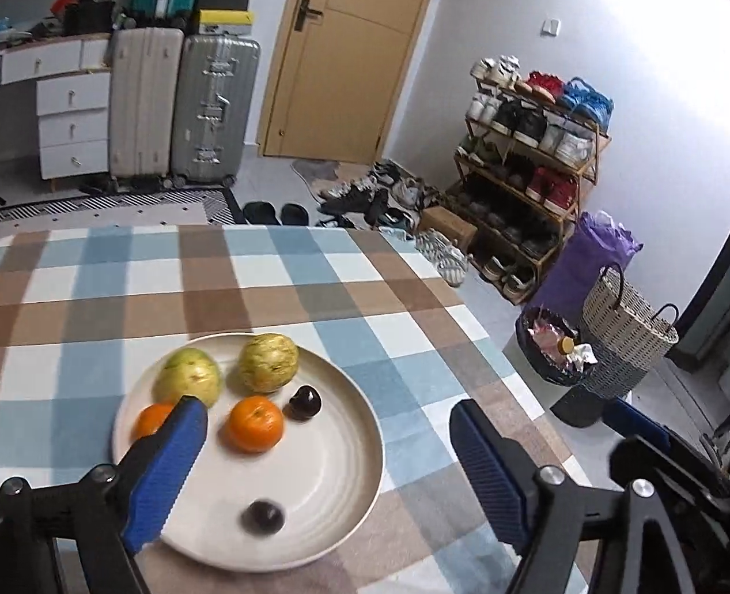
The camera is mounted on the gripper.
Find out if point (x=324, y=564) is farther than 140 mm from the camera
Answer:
Yes
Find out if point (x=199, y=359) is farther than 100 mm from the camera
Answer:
Yes
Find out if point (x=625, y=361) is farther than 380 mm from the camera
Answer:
Yes
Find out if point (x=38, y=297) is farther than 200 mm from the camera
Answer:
Yes
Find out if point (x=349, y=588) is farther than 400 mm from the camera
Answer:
No
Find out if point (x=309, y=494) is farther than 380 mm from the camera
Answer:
No
